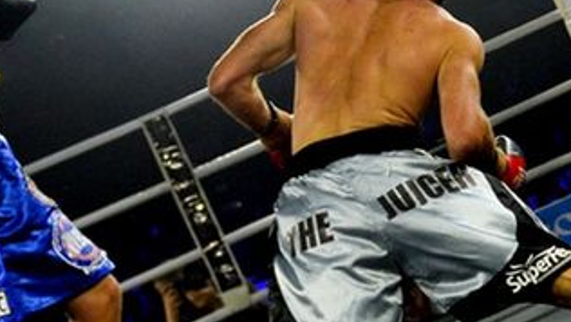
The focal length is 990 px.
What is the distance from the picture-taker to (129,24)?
8.01 m

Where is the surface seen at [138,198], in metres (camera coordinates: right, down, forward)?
(-0.49, 0.12, 3.28)

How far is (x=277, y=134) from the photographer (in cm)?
201

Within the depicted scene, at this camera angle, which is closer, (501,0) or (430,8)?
(430,8)

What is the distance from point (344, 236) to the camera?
1.61 meters

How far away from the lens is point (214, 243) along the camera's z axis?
10.5 feet

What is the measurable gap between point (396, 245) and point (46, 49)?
21.0ft

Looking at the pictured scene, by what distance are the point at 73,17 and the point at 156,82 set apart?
85 centimetres

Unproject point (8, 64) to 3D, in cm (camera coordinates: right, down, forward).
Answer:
(-208, -72, 752)

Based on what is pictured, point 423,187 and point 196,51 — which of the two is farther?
point 196,51

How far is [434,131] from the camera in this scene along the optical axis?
20.1 ft

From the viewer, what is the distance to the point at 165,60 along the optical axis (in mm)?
8148

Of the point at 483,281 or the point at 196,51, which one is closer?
the point at 483,281

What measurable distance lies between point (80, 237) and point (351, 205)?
57cm

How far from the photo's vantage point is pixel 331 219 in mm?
1632

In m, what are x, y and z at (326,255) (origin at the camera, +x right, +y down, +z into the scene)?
(0.07, 0.15, 1.60)

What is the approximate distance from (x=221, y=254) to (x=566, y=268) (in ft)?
5.90

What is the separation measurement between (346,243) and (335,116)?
25cm

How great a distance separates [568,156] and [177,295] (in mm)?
1621

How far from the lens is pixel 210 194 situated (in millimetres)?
6930

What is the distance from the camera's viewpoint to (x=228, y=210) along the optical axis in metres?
6.75
